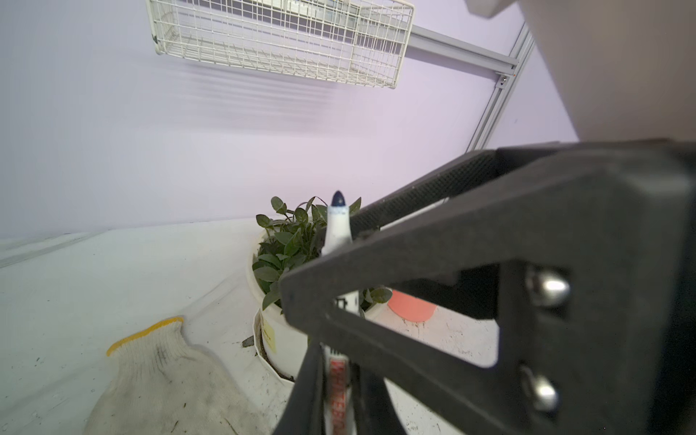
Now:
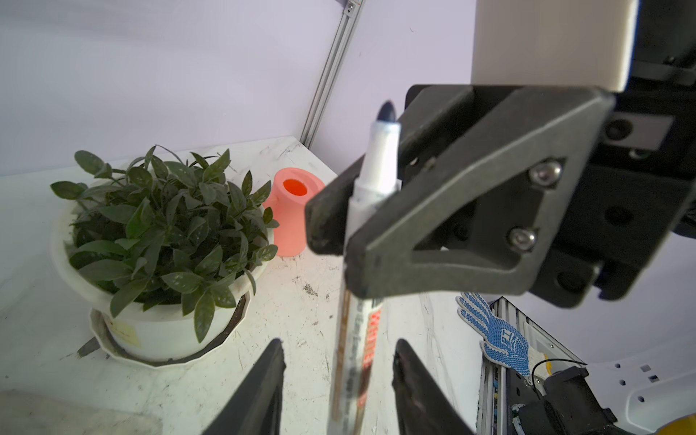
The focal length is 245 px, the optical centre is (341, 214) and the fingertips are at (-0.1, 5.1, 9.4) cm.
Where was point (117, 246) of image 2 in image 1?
[276, 258]
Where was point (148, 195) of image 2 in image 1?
[302, 228]
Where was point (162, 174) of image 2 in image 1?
[315, 217]
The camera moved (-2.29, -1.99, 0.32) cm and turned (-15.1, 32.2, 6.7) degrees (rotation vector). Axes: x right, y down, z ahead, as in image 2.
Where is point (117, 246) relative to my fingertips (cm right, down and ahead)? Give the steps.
Same point in image 1: (276, 258)
Lens distortion: small
Corrected for the turn = (276, 258) rotated by (15.1, -32.2, -6.7) degrees = (86, 216)
Disparity in x = 86 - 117 = -31 px
Pixels from centre = 86 - 341 = -255 px
Depth = (focal length × move right - pixels from centre × move ahead) / disparity = (245 × (-2.29) - (-255) × 0.32) / (-31) = (-561.05 - (-81.6)) / (-31) = -479.45 / (-31) = 15.5 cm
Right of the camera = (x - centre x) × depth / focal length = (117 - 341) × 15.5 / 245 = -14.2 cm
Down from the camera = (y - centre y) × depth / focal length = (246 - 214) × 15.5 / 245 = 2.0 cm
Offset = (right, down, depth) - fingertips = (-14.2, 2.0, 15.5) - (-0.1, 5.1, 9.4) = (-14.1, -3.1, 6.1) cm
Would closing now pinch that exact spot? no
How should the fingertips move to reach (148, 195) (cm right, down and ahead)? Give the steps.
Same point in image 1: (302, 228)
Lens distortion: small
Corrected for the turn = (302, 228) rotated by (15.1, -32.2, -6.7) degrees = (121, 171)
Disparity in x = 121 - 148 = -27 px
Pixels from centre = 121 - 341 = -220 px
Depth = (focal length × move right - pixels from centre × move ahead) / disparity = (245 × (-2.29) - (-220) × 0.32) / (-27) = (-561.05 - (-70.4)) / (-27) = -490.65 / (-27) = 18.2 cm
Right of the camera = (x - centre x) × depth / focal length = (148 - 341) × 18.2 / 245 = -14.3 cm
Down from the camera = (y - centre y) × depth / focal length = (195 - 214) × 18.2 / 245 = -1.4 cm
Offset = (right, down, depth) - fingertips = (-14.3, -1.4, 18.2) - (-0.1, 5.1, 9.4) = (-14.2, -6.5, 8.8) cm
Would closing now pinch that exact spot? no
